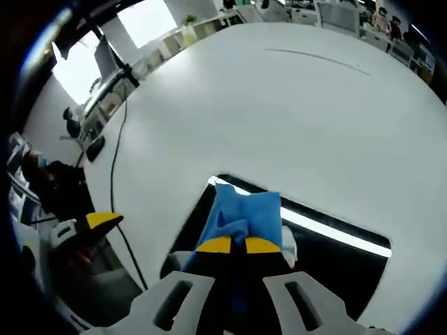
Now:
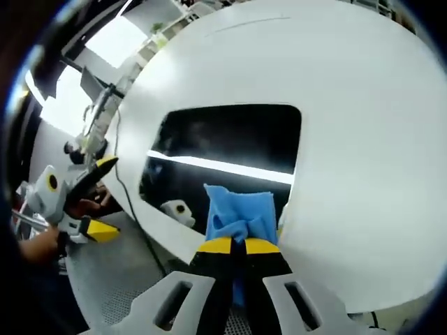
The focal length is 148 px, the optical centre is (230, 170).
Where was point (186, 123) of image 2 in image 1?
hidden
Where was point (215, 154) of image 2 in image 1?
hidden
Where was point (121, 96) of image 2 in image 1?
[135, 84]
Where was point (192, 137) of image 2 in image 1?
hidden
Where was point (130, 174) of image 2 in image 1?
[138, 231]
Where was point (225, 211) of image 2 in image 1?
moved
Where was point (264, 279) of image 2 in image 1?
on the gripper
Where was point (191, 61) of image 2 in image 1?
[254, 83]
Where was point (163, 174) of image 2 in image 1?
hidden
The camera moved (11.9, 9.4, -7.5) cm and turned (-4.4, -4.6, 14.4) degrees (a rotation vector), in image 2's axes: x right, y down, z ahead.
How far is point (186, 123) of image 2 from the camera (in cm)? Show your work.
Match in image 1: hidden, so can't triangulate
Depth by eye ≈ 21.0 cm
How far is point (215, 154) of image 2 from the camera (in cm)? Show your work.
Match in image 1: hidden, so can't triangulate
Depth by eye ≈ 17.0 cm
